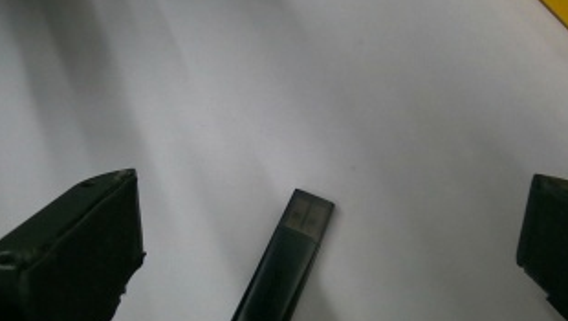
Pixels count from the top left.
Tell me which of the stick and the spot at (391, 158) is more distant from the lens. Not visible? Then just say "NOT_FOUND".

the spot at (391, 158)

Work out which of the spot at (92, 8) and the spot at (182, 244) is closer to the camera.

the spot at (182, 244)

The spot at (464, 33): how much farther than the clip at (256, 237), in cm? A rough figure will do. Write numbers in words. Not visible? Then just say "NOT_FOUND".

NOT_FOUND

